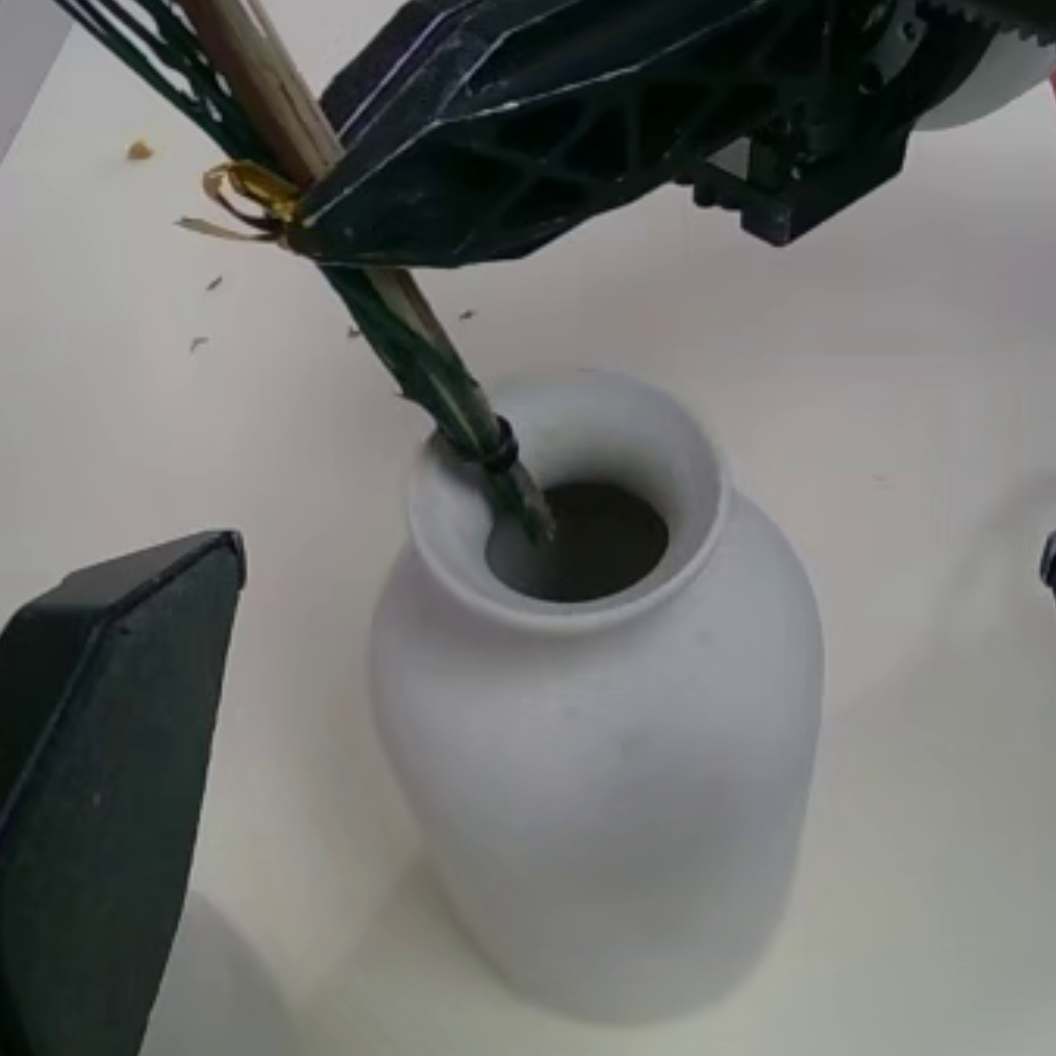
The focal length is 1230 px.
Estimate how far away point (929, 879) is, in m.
0.27
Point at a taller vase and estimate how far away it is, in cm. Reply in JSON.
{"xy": [595, 698], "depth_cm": 17.6}
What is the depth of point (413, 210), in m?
0.13
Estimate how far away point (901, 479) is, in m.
0.33
